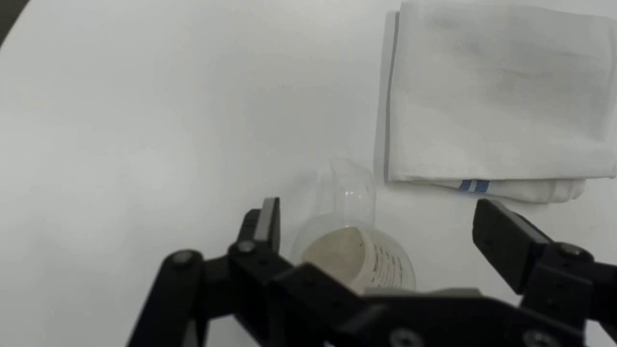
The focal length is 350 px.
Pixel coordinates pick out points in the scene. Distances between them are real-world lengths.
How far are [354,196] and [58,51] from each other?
0.895 feet

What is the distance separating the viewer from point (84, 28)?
291mm

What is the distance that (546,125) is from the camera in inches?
11.35

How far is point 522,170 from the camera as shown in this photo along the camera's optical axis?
0.286m

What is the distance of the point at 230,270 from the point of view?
111 millimetres

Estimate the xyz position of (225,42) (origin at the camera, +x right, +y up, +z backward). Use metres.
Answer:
(-0.070, 0.111, -0.296)

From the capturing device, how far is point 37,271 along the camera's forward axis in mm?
298

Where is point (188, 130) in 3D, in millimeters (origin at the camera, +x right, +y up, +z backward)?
(-102, 38, -298)

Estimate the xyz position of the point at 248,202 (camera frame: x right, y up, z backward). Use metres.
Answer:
(-0.052, -0.023, -0.302)

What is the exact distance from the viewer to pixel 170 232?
301 millimetres

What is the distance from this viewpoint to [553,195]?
29.7cm

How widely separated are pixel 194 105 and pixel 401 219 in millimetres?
202

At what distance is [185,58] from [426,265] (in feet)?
0.893

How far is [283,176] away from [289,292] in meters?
0.216

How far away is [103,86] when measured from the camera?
0.964 feet

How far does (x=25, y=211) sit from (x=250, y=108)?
0.206 meters

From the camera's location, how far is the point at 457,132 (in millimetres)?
291

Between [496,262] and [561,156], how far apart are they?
198 mm
